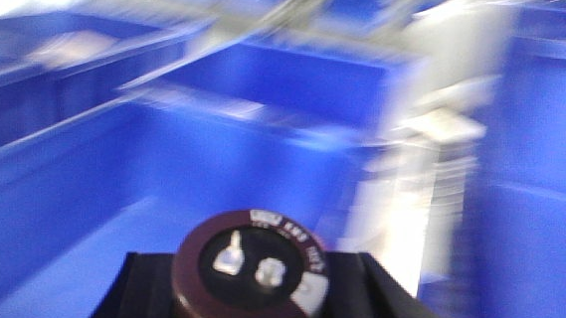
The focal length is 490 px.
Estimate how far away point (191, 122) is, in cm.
59.9
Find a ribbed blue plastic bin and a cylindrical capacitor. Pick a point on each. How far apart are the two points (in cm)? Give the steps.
Ribbed blue plastic bin: pixel (36, 221), depth: about 47.1 cm
Cylindrical capacitor: pixel (251, 270), depth: about 9.0 cm
Offset in the image plane: about 20.8 cm
Depth offset = 47.1 - 9.0 = 38.1 cm
Distance = sqrt(offset in the image plane^2 + depth offset^2) = sqrt(20.8^2 + 38.1^2) = 43.4 cm
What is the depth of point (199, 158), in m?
0.62
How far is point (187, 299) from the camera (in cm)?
8.4
